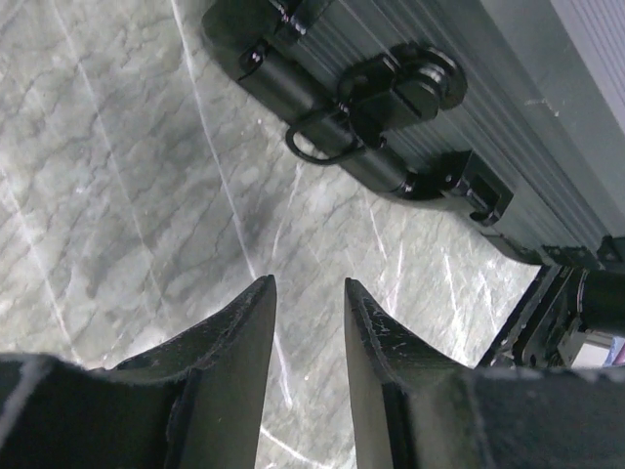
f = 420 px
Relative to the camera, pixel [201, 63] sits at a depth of 7.0 inches.
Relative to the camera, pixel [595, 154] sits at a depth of 6.2 inches.
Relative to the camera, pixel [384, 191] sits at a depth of 8.5 inches.
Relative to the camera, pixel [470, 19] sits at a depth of 5.0 inches.
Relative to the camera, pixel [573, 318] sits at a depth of 13.1 inches.
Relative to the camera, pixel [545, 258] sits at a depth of 9.6 inches.
